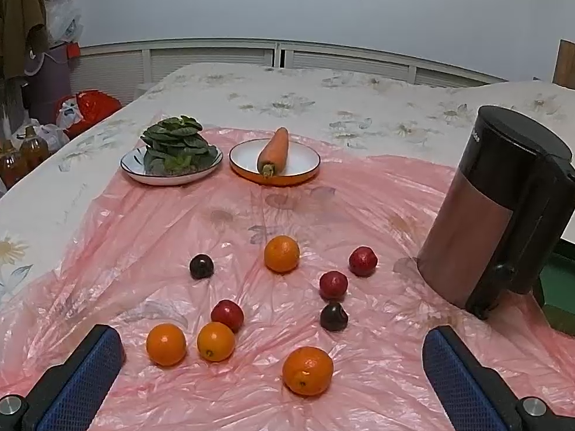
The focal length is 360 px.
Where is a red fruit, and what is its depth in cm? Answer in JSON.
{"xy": [226, 311], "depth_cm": 35.4}
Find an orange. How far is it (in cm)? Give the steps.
Pixel: (307, 367)
Endpoints: (282, 366), (332, 376)
Apparent size = sqrt((332 - 282)^2 + (376 - 366)^2) = 51 px
Physical size: about 4.3 cm
Depth = focal length * physical size / apparent size = 360 * 4.3 / 51 = 30.4 cm
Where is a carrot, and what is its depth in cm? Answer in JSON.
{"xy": [272, 161], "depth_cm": 60.2}
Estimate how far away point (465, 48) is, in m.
1.770
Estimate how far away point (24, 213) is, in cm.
50.9
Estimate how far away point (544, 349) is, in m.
0.320
